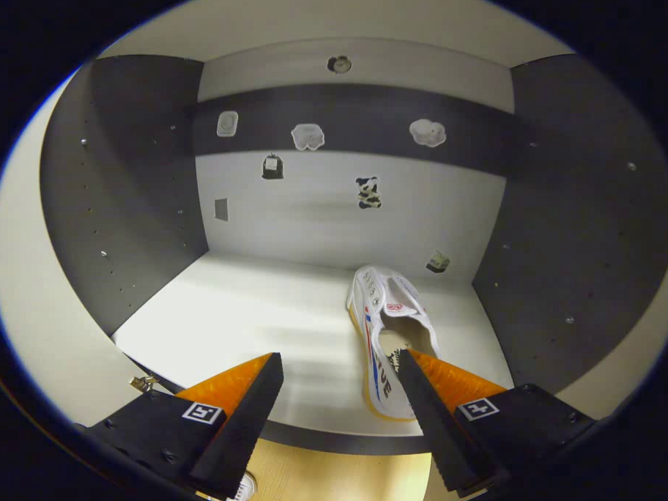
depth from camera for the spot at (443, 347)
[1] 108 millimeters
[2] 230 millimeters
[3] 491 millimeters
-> [2]
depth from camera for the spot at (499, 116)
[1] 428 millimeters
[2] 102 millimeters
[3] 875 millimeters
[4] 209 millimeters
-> [4]
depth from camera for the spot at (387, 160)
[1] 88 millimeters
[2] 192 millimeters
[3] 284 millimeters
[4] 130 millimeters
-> [3]
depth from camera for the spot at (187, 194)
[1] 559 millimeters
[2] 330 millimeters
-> [2]
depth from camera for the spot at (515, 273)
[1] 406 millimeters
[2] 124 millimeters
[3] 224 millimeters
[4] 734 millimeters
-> [3]
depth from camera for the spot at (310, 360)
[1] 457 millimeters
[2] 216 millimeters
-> [2]
